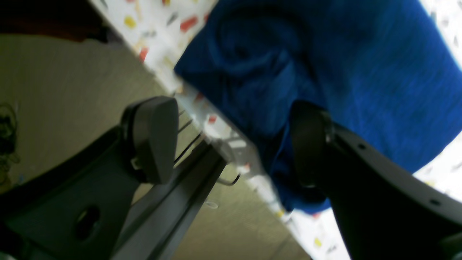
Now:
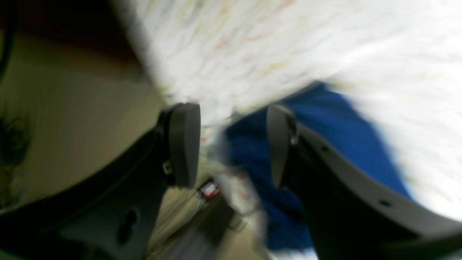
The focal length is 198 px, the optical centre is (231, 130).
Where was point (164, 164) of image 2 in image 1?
on the gripper
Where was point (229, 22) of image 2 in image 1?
out of view
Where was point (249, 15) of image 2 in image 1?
out of view
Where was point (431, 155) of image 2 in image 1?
[447, 29]
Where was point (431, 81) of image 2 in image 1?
out of view
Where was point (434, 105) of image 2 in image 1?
out of view
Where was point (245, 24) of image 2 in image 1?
out of view
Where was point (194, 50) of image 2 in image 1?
out of view
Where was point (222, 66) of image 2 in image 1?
out of view
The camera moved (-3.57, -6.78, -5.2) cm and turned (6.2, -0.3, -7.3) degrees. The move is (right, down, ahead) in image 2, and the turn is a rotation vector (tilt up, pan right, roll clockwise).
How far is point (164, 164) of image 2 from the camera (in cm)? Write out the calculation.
Match in image 1: it moves with the camera, so can't triangulate
Estimated depth ~ 8.7 cm
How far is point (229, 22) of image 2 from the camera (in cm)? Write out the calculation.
Match in image 1: out of view, so can't triangulate
Estimated depth ~ 23.6 cm
